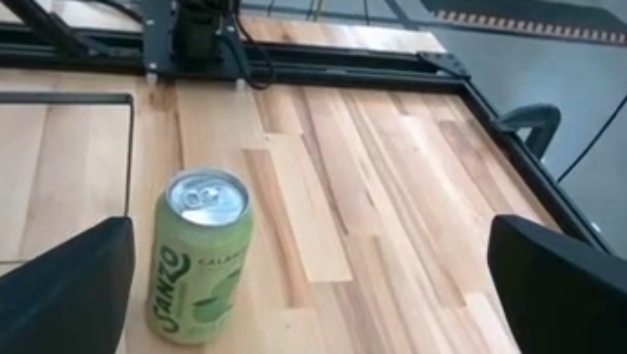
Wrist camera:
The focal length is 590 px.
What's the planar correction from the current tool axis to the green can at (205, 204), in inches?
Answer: 1.9 inches to the left; 4.5 inches down
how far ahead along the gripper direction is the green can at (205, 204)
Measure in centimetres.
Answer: 23.7 centimetres
